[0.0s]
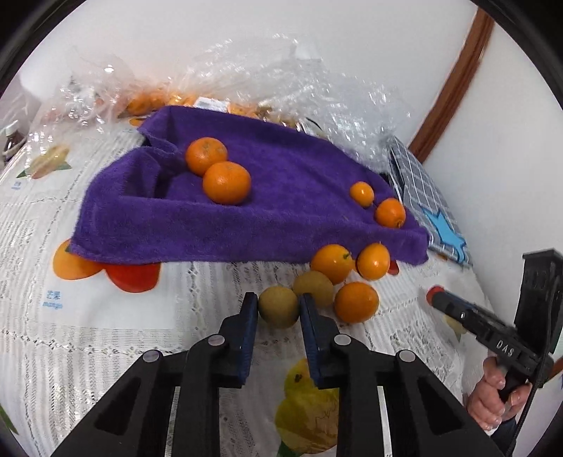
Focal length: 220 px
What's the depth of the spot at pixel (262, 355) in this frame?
Its depth is about 0.114 m.

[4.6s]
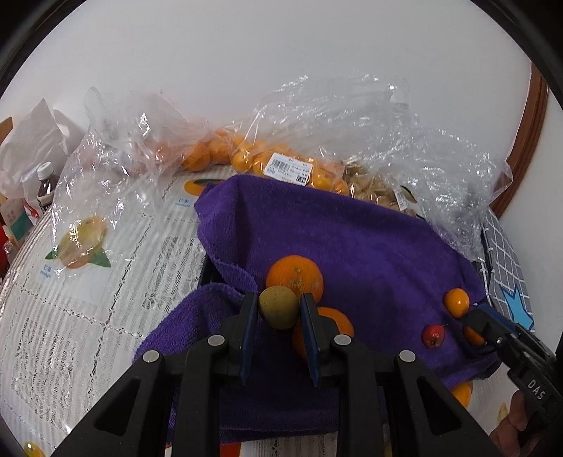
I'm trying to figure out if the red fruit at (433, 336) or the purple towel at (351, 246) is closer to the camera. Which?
The red fruit sits closer.

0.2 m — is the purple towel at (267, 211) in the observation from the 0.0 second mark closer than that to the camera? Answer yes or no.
yes

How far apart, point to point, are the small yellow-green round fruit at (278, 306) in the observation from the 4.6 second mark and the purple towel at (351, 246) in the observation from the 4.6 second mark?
Straight line: 0.142 m.

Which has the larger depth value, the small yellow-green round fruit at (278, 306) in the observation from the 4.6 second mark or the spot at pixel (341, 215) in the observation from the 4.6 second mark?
My answer is the spot at pixel (341, 215) in the observation from the 4.6 second mark.

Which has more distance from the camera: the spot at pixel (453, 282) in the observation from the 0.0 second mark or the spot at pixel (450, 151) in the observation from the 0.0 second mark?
The spot at pixel (450, 151) in the observation from the 0.0 second mark is further.

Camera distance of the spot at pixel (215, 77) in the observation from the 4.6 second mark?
Its depth is about 0.266 m.

